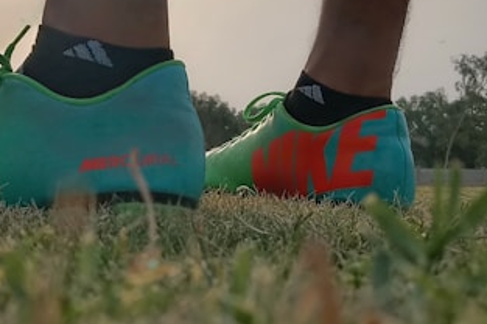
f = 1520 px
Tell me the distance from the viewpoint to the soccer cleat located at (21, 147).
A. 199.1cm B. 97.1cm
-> B
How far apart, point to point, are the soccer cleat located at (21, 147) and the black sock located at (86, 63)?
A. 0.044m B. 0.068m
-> B
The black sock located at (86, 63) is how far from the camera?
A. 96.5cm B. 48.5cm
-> A
